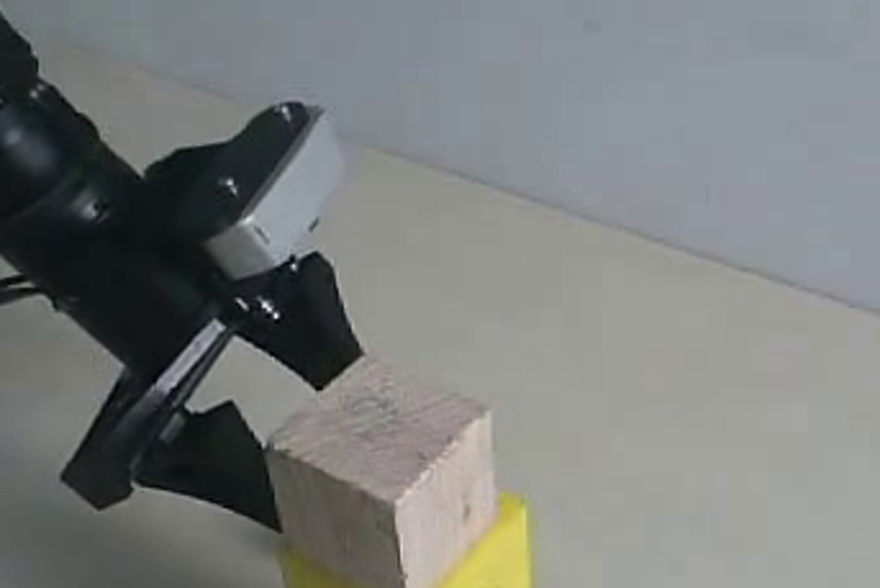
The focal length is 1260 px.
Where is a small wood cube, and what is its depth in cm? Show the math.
Pixel: (383, 463)
Opposite edges: (288, 421), (484, 533)
Size in the image = sqrt((484 - 288)^2 + (533 - 421)^2) = 226 px
Physical size ≈ 7.2 cm
Depth = focal length * physical size / size in the image = 1260 * 7.2 / 226 = 40.1 cm
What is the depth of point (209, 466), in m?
0.466
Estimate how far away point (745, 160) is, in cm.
72.8
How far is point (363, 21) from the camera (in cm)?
81.6
